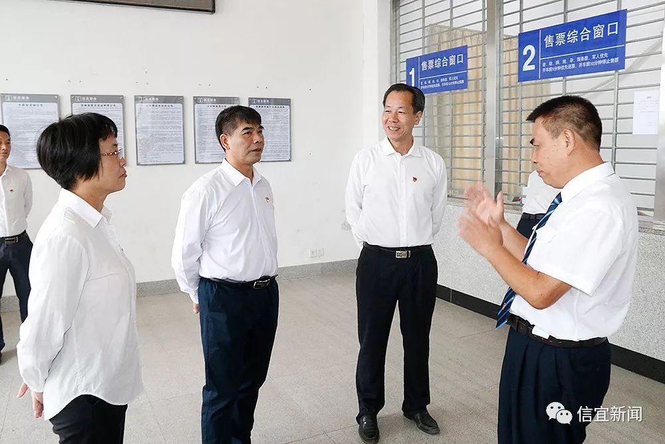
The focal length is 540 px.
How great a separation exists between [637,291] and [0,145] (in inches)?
187

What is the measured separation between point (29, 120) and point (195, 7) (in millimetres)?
1966

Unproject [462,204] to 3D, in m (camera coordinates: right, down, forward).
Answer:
(1.25, -0.17, 5.20)

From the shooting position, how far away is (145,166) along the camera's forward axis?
561cm

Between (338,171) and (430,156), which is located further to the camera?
(338,171)

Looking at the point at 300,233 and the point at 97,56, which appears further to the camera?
the point at 300,233

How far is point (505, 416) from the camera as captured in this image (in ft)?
6.48

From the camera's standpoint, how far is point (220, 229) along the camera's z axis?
98.0 inches

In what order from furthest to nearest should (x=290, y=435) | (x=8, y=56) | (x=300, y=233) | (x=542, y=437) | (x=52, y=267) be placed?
(x=300, y=233)
(x=8, y=56)
(x=290, y=435)
(x=542, y=437)
(x=52, y=267)

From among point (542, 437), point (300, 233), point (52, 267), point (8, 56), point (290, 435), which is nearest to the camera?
point (52, 267)

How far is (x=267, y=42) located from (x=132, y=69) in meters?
1.49

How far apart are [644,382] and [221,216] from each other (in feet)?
9.81

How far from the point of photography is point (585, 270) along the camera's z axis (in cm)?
164

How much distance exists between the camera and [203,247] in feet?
8.30

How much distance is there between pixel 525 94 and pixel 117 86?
404 centimetres

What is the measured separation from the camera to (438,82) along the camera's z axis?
5625 millimetres

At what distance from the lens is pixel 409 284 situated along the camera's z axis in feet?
9.50

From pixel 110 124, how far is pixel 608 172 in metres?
1.64

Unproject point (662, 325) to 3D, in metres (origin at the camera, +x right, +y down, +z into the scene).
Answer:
(2.13, 0.67, 3.48)

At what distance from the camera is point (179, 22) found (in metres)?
5.57

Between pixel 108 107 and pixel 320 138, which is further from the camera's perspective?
pixel 320 138

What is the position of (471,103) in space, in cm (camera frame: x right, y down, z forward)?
(139, -118, 539)

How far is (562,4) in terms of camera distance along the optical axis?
6145 millimetres
